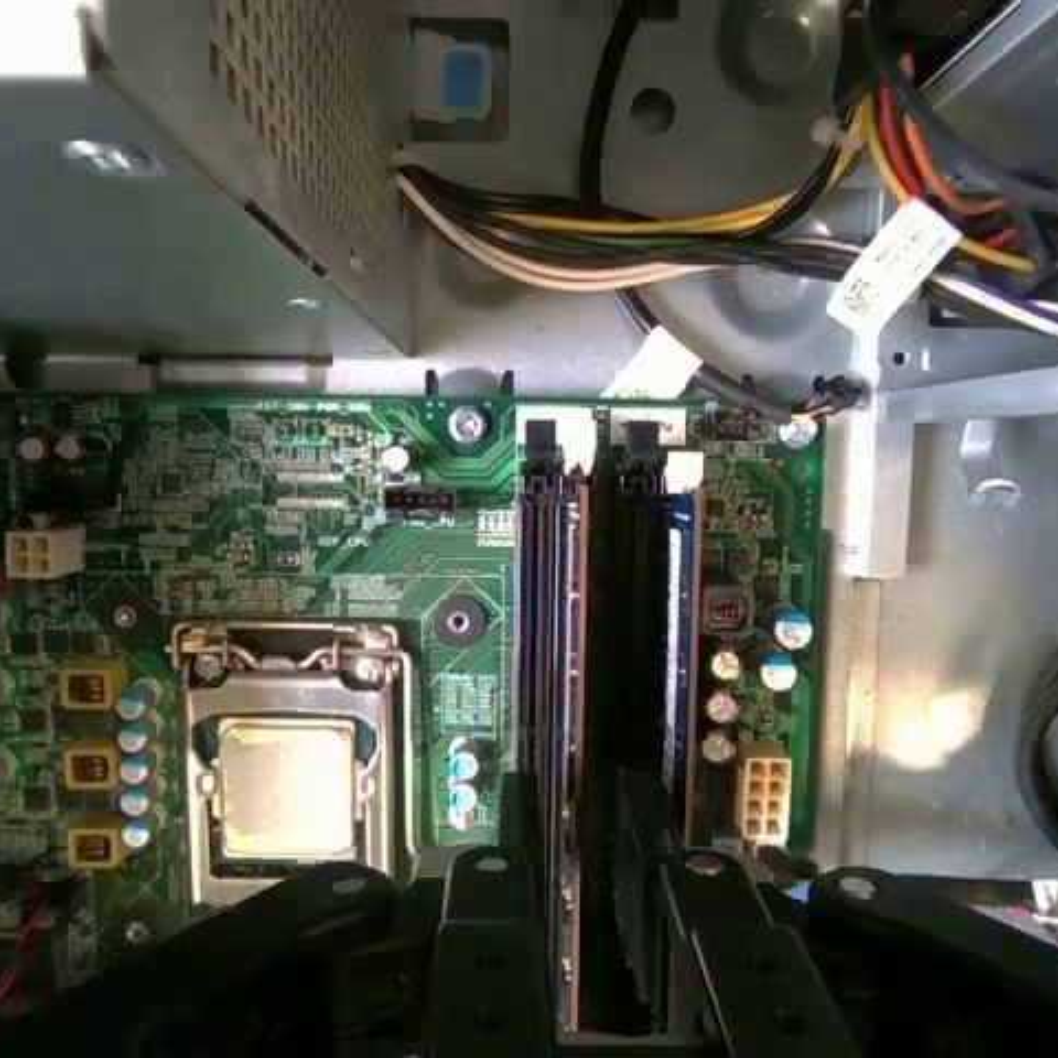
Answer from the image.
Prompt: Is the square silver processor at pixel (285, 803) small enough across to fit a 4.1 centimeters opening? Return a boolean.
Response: True

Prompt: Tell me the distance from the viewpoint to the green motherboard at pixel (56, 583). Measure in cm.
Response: ~19.4 centimeters

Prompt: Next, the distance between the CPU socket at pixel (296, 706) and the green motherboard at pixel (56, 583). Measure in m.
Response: ~0.061 meters

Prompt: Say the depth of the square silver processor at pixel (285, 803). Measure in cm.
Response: ~19.5 centimeters

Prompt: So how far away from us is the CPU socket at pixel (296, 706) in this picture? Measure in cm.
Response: ~19.3 centimeters

